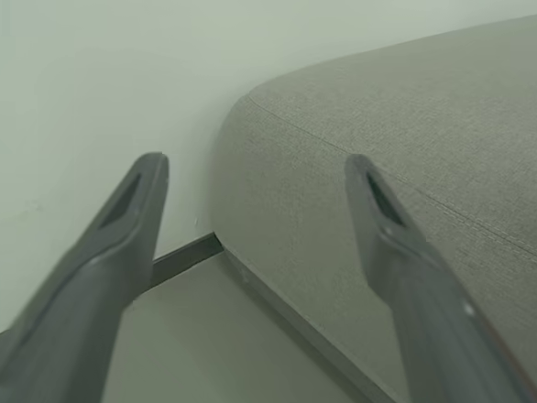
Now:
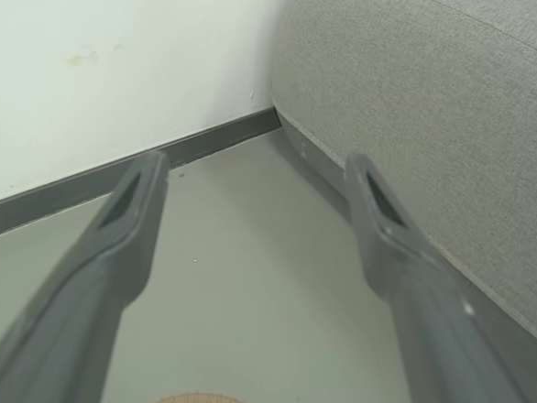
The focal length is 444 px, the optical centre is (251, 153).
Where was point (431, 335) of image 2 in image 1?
on the gripper
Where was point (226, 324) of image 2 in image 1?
out of view
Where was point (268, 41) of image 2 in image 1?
[207, 171]
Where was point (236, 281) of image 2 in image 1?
out of view
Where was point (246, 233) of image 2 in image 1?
[197, 364]
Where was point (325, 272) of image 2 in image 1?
[276, 399]
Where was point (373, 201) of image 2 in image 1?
on the gripper
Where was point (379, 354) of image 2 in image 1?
out of view
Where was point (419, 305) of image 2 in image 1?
on the gripper
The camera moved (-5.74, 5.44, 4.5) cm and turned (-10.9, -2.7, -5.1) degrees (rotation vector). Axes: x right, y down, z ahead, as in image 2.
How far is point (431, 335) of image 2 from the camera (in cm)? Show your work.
Match in image 1: it moves with the camera, so can't triangulate
Depth by eye ≈ 6.8 cm
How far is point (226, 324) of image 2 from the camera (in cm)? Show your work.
Match in image 1: out of view, so can't triangulate
Depth by eye ≈ 48.8 cm
